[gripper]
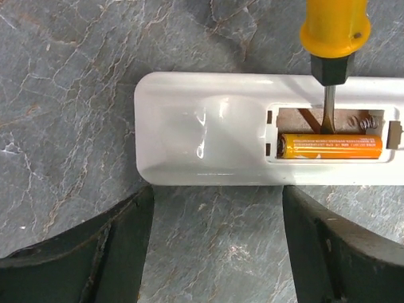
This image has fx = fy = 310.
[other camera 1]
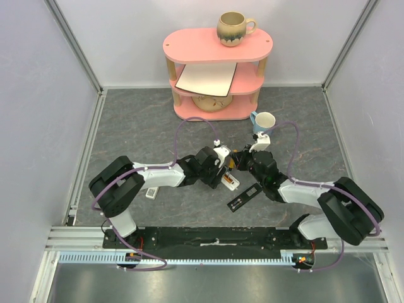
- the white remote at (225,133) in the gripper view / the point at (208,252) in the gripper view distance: 6.5 cm
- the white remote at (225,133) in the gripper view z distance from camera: 13.5 cm
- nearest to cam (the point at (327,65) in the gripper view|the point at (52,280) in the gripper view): the point at (52,280) in the gripper view
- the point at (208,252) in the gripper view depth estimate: 15.9 cm
